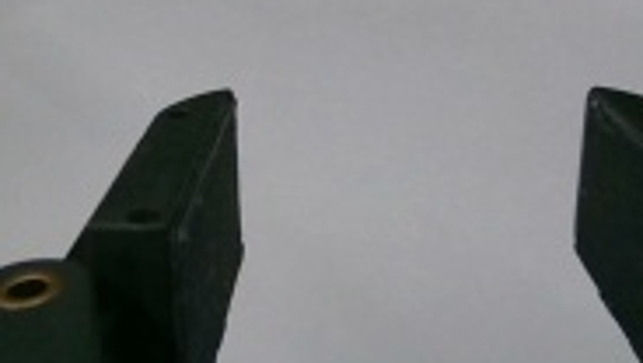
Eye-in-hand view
**Tell me the distance from the camera to the spot at (x=152, y=270).**
~72 millimeters

**Tell me the distance from the camera to the spot at (x=623, y=179).**
~89 millimeters

**Tell me the distance from the camera to the spot at (x=138, y=61).**
~337 millimeters

**Tell me the distance from the camera to the spot at (x=630, y=75).**
~297 millimeters

**Tell me the distance from the camera to the spot at (x=267, y=200).**
~274 millimeters

